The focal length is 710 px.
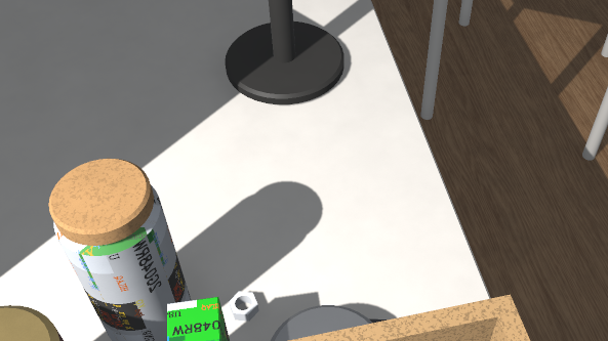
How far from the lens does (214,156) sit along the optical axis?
2.158ft

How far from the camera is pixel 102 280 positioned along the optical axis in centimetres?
45.2

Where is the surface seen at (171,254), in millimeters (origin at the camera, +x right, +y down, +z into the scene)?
(-88, 56, 482)

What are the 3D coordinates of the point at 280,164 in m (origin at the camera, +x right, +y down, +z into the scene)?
(-0.021, -0.006, 0.648)

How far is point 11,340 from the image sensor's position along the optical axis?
420 millimetres

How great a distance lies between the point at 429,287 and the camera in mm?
555

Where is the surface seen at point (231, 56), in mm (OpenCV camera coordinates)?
(-73, -115, 728)

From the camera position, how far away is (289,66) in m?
0.71

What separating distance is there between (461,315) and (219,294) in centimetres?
25.8

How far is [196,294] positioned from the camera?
0.56 metres

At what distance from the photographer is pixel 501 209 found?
1.47 metres

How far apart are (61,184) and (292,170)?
24.2cm

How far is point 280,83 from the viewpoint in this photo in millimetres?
699

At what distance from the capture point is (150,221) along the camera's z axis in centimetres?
44.4
